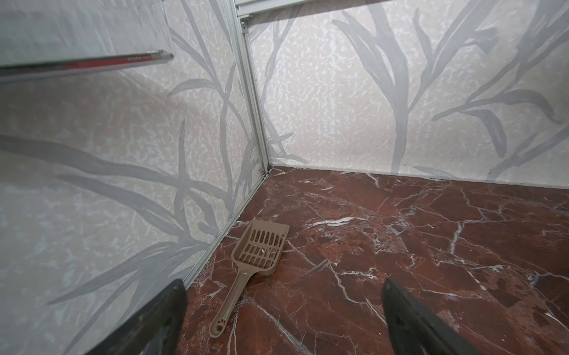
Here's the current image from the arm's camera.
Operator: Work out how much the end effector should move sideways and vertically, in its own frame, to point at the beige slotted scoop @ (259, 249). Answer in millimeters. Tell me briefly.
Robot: Shift 44 mm to the left and 208 mm down.
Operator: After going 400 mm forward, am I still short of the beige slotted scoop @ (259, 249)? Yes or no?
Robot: No.
